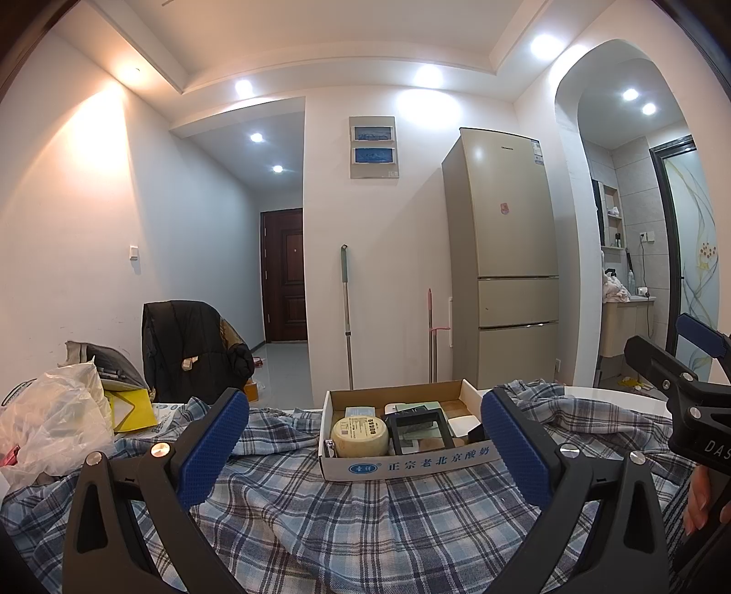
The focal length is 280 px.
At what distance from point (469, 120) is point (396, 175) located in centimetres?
79.5

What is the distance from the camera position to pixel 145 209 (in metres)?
1.546

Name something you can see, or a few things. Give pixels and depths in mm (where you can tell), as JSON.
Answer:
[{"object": "round cream tin", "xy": [360, 437], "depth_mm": 304}, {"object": "cardboard box", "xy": [402, 464], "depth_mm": 279}, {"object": "plastic bag", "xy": [50, 425]}, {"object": "plaid cloth", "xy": [366, 521], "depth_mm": 214}]

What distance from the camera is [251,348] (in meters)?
3.803

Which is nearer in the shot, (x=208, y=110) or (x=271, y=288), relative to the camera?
(x=208, y=110)

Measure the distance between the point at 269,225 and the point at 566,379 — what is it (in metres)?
4.423

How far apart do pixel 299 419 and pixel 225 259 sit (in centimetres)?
315.1

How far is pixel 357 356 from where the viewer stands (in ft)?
5.850

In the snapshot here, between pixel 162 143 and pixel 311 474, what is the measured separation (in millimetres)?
2611

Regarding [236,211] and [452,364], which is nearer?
[452,364]

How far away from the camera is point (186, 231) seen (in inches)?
85.93

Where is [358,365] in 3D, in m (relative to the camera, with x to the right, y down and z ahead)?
(-0.044, 0.368, 1.787)

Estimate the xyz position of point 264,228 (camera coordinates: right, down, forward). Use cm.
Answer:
(-165.0, -131.1, 427.9)

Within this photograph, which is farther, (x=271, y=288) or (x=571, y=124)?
(x=271, y=288)

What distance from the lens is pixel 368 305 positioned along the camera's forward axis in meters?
1.767

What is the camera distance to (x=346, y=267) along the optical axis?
1743mm

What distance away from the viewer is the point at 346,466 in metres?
0.277

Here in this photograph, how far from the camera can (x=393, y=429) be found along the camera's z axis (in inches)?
13.05
